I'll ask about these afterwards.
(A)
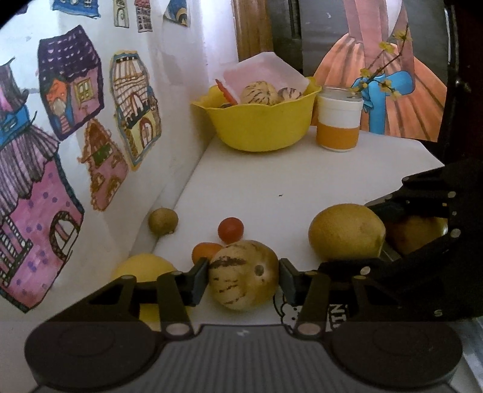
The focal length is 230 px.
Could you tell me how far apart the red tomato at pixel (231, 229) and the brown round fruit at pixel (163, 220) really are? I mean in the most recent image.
69 millimetres

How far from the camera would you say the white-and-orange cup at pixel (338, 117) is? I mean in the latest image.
319 millimetres

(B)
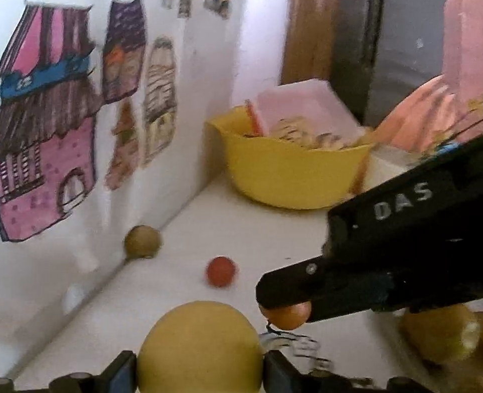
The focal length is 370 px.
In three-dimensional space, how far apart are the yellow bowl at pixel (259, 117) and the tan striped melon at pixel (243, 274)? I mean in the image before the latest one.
228 millimetres

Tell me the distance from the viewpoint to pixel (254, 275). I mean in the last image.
314 millimetres

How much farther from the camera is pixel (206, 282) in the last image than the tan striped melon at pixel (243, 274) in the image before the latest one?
160 millimetres

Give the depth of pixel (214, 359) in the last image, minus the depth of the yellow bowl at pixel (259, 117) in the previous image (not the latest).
-165 millimetres

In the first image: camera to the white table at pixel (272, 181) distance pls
295 millimetres

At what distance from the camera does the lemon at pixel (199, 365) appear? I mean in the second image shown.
122 millimetres

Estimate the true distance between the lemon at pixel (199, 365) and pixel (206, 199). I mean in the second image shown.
346 millimetres

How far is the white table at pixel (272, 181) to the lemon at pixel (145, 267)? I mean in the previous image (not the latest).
208 millimetres

